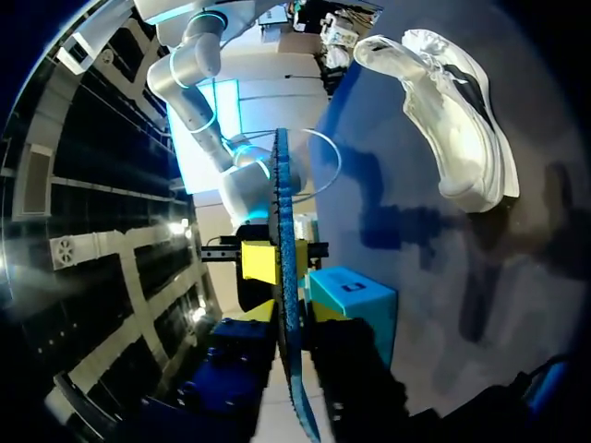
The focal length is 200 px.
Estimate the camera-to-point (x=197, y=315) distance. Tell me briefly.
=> Depth: 16.2 feet.
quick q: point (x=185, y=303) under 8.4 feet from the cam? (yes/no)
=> no
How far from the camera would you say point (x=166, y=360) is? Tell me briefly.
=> About 10.2 feet from the camera.
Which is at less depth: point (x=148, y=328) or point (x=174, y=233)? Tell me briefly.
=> That's point (x=148, y=328).
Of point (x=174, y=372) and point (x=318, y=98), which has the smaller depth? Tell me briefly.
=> That's point (x=318, y=98).
